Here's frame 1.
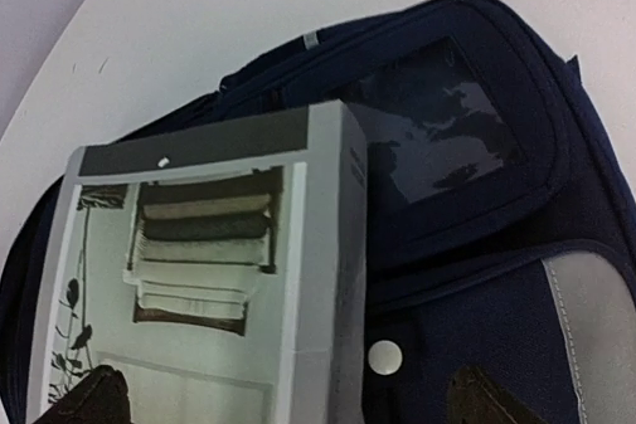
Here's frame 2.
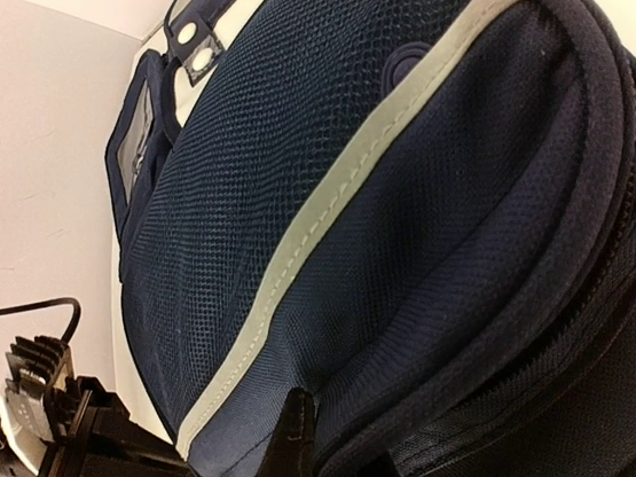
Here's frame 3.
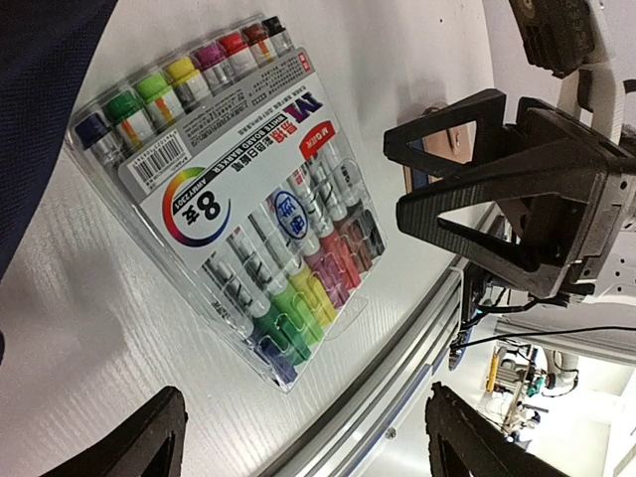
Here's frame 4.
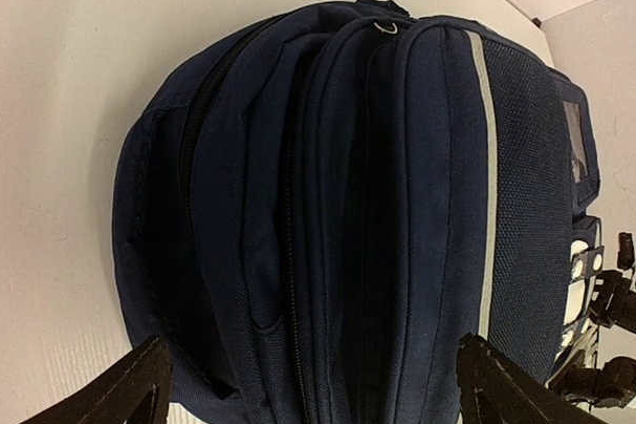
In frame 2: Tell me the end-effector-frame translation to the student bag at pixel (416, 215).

1.7 cm right, then 4.4 cm up, then 2.1 cm forward.

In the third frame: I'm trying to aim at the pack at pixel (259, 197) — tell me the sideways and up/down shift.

1.9 cm left, then 4.6 cm up.

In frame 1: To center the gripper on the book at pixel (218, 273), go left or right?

Left.

